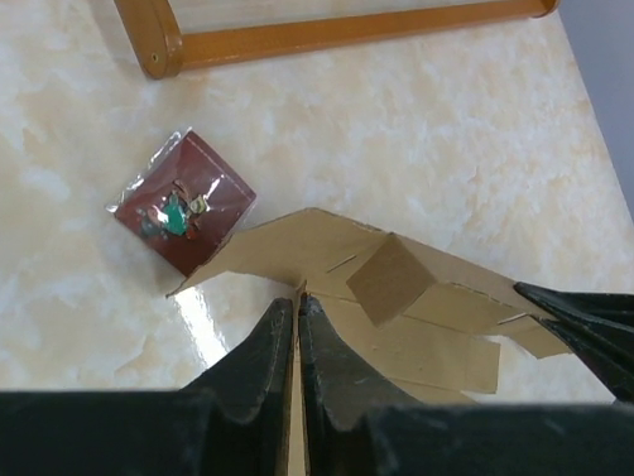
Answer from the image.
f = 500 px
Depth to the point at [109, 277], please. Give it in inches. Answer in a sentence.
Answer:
From where the picture was taken, the point at [109, 277] is about 10.5in away.
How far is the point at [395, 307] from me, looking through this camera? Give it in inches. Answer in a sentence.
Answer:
The distance from the camera to the point at [395, 307] is 10.1in.
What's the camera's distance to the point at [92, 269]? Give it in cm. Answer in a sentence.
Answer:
The camera is separated from the point at [92, 269] by 26.3cm.
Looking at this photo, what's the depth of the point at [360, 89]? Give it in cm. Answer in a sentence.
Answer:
The point at [360, 89] sits 40.8cm from the camera.
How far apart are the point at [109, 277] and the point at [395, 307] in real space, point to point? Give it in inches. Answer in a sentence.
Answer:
A straight line from the point at [109, 277] to the point at [395, 307] would be 6.2in long.
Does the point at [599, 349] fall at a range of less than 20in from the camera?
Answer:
yep
